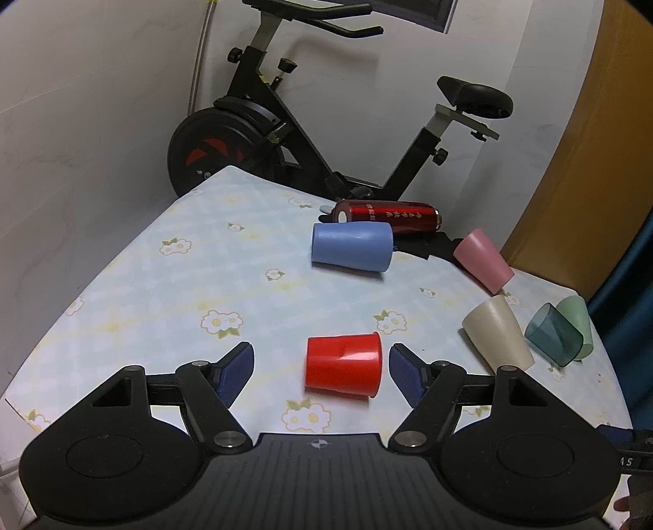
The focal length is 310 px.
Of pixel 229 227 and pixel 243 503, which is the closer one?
pixel 243 503

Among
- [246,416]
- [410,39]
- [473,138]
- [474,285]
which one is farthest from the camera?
[473,138]

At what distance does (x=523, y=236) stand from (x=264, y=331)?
57.9cm

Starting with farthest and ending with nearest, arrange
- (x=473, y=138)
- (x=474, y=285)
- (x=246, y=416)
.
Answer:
(x=473, y=138) > (x=474, y=285) > (x=246, y=416)

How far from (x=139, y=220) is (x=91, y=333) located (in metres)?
0.91

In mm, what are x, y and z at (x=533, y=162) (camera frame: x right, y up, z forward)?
(504, 255, 595)

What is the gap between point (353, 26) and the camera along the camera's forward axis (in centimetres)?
82.9

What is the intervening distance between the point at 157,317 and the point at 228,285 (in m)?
0.10

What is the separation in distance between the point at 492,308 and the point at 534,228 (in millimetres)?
340

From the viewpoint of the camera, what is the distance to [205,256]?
0.38 meters

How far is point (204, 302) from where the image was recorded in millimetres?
325

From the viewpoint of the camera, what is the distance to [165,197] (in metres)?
1.11

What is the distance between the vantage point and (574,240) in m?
0.52

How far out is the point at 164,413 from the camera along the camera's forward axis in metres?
0.21

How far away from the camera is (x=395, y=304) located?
0.40 m

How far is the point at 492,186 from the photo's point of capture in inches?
32.53

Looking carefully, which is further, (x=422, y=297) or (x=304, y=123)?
(x=304, y=123)

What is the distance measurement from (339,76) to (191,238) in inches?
34.50

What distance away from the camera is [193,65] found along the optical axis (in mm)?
919

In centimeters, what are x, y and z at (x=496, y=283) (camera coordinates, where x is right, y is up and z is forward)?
(28.3, -2.8, 45.6)

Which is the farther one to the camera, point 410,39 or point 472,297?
point 410,39

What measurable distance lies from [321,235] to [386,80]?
0.84 metres

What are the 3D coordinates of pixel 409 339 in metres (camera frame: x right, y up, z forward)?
(0.102, -0.090, 0.359)
